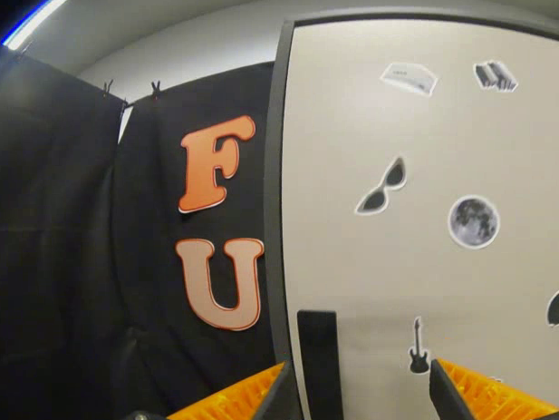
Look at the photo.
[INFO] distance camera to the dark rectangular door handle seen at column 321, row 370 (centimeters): 22
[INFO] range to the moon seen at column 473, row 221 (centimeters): 20
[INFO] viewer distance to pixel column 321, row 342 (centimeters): 23
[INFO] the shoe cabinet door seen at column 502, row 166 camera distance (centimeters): 20
